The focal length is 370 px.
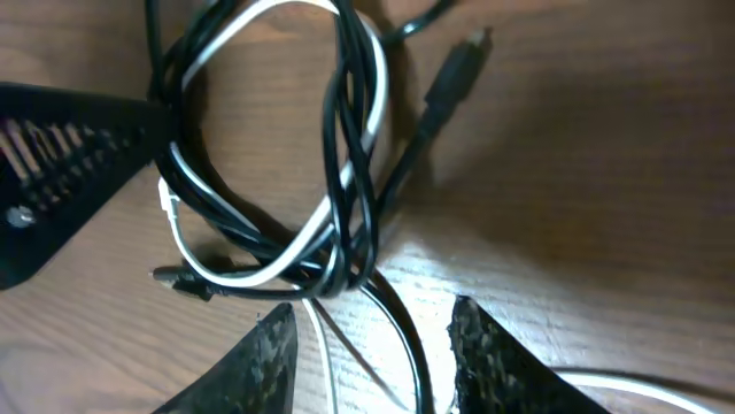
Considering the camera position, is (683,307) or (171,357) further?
(171,357)

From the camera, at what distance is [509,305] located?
0.122m

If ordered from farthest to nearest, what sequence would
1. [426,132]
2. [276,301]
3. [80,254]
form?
[80,254]
[276,301]
[426,132]

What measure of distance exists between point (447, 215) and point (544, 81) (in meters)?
0.052

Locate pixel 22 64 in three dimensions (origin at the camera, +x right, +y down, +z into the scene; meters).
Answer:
(-0.223, -0.092, 0.241)

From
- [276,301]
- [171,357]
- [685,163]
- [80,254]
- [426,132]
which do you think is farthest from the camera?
[80,254]

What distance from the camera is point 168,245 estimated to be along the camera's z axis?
192mm

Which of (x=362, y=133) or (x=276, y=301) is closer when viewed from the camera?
(x=362, y=133)

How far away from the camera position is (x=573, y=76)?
111 millimetres

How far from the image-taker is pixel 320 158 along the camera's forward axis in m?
0.149

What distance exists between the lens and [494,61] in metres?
0.120

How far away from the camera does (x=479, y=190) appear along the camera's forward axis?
124 mm

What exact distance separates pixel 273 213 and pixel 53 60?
0.189 metres

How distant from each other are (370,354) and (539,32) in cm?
12.7

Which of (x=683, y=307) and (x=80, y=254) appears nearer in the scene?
(x=683, y=307)

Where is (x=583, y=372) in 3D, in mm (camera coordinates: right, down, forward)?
(68, 51, 114)

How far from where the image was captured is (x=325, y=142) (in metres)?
0.124

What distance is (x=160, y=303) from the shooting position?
0.647 feet

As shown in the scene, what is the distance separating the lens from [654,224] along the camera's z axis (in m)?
0.104

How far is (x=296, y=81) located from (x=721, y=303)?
0.508ft

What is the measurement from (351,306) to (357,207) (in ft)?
0.131

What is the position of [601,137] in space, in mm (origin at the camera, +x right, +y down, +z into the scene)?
(70, -20, 108)

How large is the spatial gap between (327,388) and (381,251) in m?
0.064
